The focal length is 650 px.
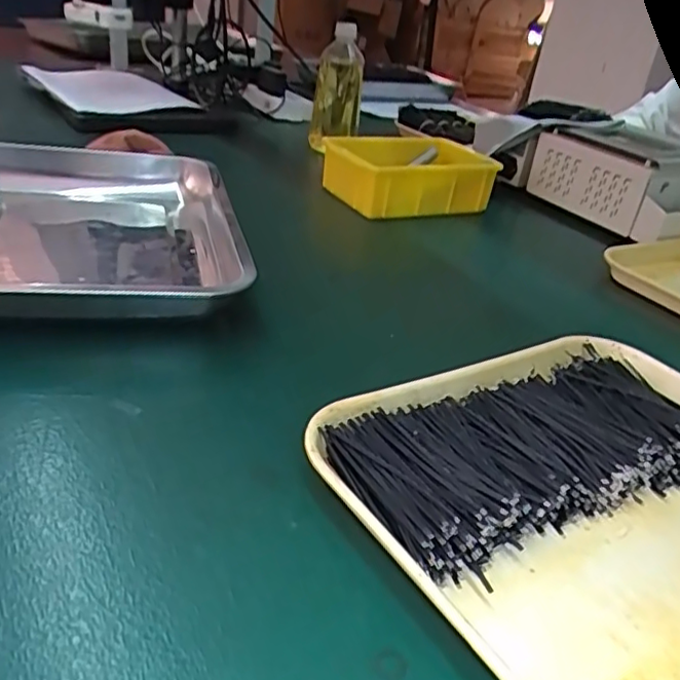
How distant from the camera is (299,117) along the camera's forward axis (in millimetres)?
1144

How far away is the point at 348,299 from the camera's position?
2.535ft

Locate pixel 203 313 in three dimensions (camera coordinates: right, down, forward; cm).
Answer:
(-10.2, -2.0, 48.2)

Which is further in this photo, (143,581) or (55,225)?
(55,225)

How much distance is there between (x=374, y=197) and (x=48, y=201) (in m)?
0.348

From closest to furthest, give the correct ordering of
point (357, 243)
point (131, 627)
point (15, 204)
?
1. point (131, 627)
2. point (15, 204)
3. point (357, 243)

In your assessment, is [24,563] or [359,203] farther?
[359,203]

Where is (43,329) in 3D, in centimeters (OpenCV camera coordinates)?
(-20.8, -0.8, 45.4)

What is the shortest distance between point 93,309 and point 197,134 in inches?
23.94

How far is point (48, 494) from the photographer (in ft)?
1.053

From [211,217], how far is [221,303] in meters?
0.259

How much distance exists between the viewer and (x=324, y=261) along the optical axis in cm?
74.8

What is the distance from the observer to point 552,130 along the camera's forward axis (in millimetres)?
841

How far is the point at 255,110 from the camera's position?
41.64 inches

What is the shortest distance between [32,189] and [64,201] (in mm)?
32

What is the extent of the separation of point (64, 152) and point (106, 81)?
39.6 centimetres

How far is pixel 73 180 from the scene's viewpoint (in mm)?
680

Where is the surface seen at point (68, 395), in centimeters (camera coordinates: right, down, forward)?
(-20.4, 4.2, 48.4)

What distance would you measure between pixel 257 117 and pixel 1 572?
922 mm

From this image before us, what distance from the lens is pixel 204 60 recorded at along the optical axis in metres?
1.008

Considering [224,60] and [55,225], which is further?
[224,60]

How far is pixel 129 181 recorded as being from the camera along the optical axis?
2.297 ft

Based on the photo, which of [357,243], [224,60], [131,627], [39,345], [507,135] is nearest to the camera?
[131,627]
